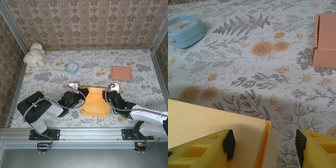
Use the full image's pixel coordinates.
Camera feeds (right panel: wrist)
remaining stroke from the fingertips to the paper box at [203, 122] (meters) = 0.015
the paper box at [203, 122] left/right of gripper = left
